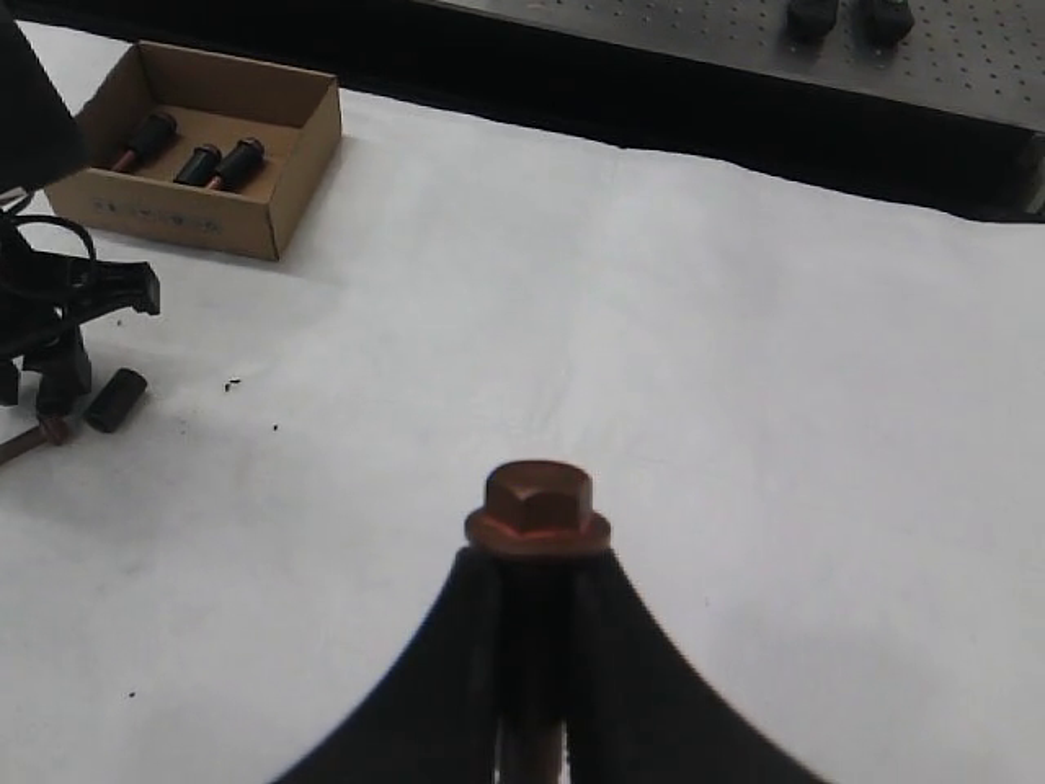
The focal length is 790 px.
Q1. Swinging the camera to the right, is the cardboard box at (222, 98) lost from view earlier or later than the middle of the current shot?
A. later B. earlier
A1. B

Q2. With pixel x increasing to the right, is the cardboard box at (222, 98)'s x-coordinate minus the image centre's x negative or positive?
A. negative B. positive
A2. A

